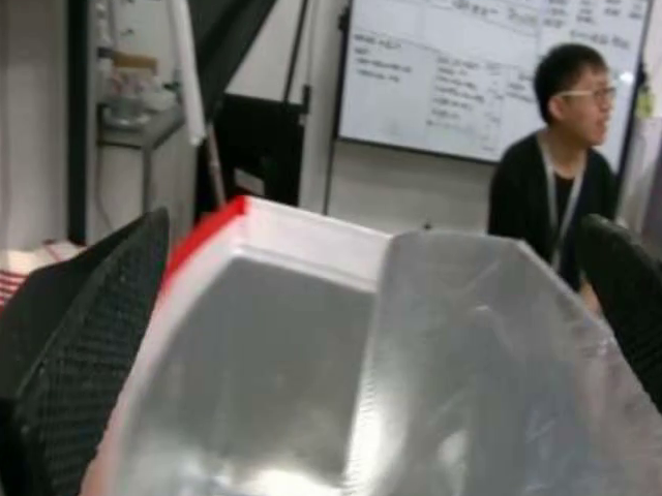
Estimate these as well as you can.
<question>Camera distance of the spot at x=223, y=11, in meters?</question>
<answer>Somewhere near 1.081 m.</answer>
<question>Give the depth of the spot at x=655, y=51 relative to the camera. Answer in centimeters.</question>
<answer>I'd say 254.6 cm.</answer>
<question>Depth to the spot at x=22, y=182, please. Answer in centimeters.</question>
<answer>105.0 cm or so.</answer>
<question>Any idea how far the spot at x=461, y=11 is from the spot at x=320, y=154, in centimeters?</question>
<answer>Looks like 88.7 cm.</answer>
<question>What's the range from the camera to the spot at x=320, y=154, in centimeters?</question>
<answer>It's about 265.7 cm away.</answer>
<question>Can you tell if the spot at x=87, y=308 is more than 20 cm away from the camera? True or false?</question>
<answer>False</answer>
